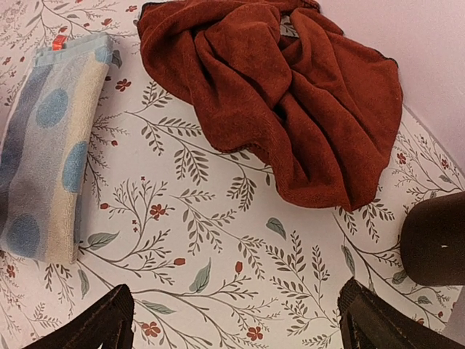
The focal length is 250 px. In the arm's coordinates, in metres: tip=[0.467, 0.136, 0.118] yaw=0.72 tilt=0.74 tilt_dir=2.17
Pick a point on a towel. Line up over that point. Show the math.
Towel: pixel (310, 101)
Where the gripper would land: (223, 272)
Offset right in the image ≈ 0.084 m
Offset up in the image ≈ 0.152 m
Image right, in the arm's axes = (cos(yaw), sin(yaw)) = (cos(0.72), sin(0.72)) = (0.752, 0.659)
Image up, in the arm's axes = (-sin(yaw), cos(yaw)) = (-0.659, 0.752)
Move = offset right * image right + offset up * image up = 0.084 * (0.752, 0.659) + 0.152 * (-0.659, 0.752) = (-0.037, 0.170) m
Goal = tip + move = (0.467, 0.136) + (-0.037, 0.170) = (0.430, 0.306) m
Length of the move = sqrt((-0.037)^2 + 0.170^2) = 0.174 m
Already lined up (within 0.02 m)? 0.174 >= 0.02, so no
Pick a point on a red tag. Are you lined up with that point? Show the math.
Red tag: pixel (60, 39)
Where the gripper would land: (223, 272)
Offset right in the image ≈ -0.227 m
Offset up in the image ≈ 0.280 m
Image right, in the arm's axes = (cos(yaw), sin(yaw)) = (cos(0.72), sin(0.72)) = (0.752, 0.659)
Image up, in the arm's axes = (-sin(yaw), cos(yaw)) = (-0.659, 0.752)
Move = offset right * image right + offset up * image up = -0.227 * (0.752, 0.659) + 0.280 * (-0.659, 0.752) = (-0.355, 0.061) m
Goal = tip + move = (0.467, 0.136) + (-0.355, 0.061) = (0.112, 0.197) m
Length of the move = sqrt((-0.355)^2 + 0.061^2) = 0.360 m
Lined up (within 0.02 m)? 0.360 >= 0.02, so no
